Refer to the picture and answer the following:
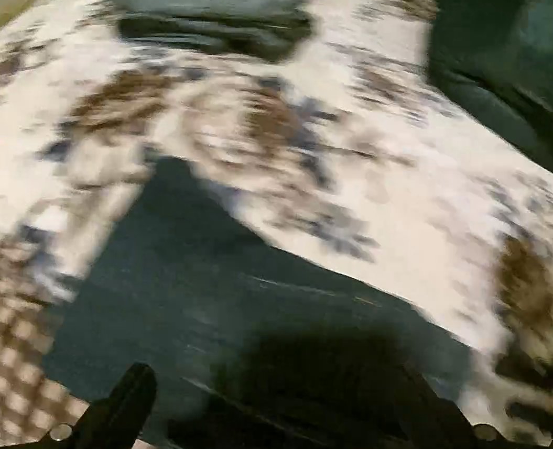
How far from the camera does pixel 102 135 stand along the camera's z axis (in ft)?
1.05

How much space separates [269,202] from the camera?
0.29 metres

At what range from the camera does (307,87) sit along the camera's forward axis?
0.40 m

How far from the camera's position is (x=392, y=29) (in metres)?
0.59

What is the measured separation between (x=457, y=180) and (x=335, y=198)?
18.1 centimetres

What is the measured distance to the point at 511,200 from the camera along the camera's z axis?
357 mm

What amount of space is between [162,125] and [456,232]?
0.35 m

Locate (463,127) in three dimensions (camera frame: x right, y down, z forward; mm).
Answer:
(290, -164, 423)

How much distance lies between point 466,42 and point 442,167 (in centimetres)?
32.2

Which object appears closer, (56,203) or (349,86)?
(56,203)

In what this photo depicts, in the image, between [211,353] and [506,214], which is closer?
[211,353]

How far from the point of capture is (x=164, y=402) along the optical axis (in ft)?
0.62

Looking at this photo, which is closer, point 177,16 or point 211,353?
point 211,353

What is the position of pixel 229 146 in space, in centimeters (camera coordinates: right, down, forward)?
(-4.9, -8.3, 32.6)

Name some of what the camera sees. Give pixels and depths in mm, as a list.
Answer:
- floral bedspread (84, 139): 315 mm

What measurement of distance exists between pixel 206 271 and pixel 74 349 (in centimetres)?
12.7

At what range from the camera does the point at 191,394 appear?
0.641ft

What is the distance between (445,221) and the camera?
1.026 ft
